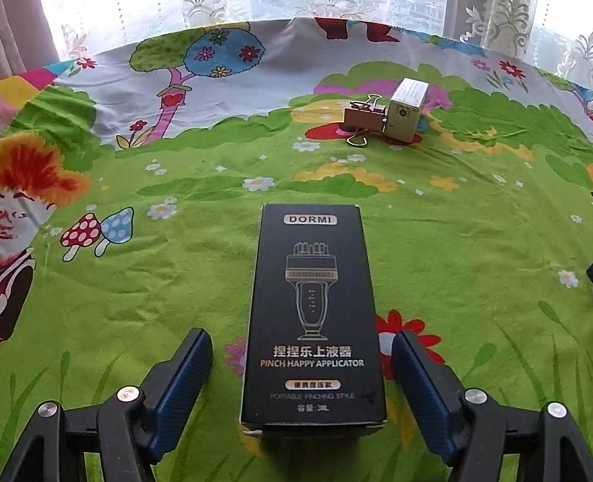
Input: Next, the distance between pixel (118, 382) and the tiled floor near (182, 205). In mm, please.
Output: tiled floor not found
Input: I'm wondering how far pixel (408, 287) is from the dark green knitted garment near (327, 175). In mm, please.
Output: can't see any dark green knitted garment
Input: Point to a gold binder clip.
Output: (363, 121)
Input: depth of the case near (314, 322)
In mm, please.
Output: 92 millimetres
